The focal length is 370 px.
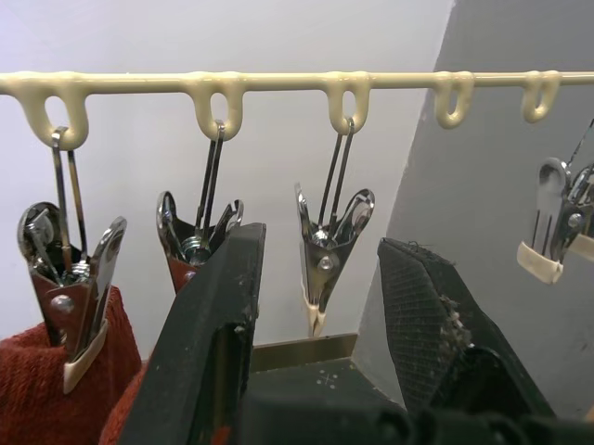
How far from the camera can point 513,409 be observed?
0.199 feet

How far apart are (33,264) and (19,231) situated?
0.013 m

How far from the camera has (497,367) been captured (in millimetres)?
62

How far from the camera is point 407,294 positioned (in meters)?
0.083

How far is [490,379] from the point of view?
6.3 centimetres

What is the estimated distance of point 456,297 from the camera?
7.3cm

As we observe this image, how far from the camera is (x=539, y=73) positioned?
0.185 meters

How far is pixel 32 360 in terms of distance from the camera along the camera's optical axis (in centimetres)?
12.9

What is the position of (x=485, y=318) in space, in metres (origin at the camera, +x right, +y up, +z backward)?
(0.037, -0.019, -0.070)

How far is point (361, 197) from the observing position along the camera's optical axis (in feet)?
0.606

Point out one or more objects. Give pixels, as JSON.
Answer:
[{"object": "free clip", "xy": [329, 246]}]

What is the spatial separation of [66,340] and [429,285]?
0.125m

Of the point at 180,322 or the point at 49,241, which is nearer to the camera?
the point at 180,322

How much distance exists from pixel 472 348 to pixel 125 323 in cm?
15.3

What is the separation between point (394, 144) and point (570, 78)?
60.6 centimetres

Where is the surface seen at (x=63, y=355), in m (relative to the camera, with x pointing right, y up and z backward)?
(-0.085, -0.048, -0.129)

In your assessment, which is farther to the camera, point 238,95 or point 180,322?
point 238,95

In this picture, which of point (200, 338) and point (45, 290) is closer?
point (200, 338)
